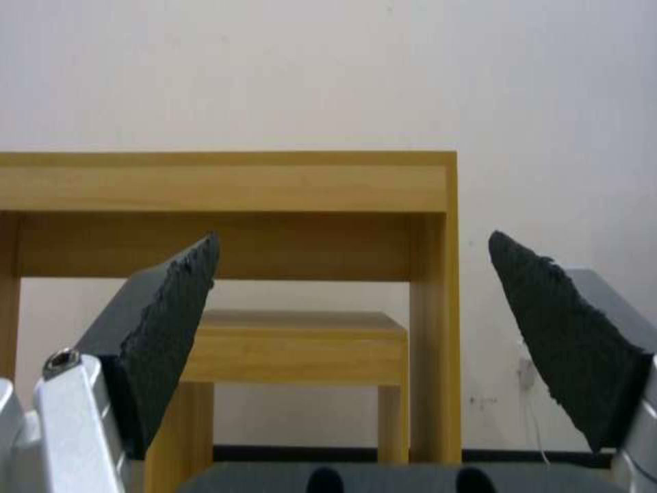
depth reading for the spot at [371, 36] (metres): 1.4
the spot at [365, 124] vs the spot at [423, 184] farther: spot at [365, 124]
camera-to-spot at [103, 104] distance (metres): 1.4
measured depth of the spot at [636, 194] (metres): 1.4
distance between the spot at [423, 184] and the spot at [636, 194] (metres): 1.3
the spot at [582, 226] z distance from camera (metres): 1.4
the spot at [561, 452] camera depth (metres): 1.3
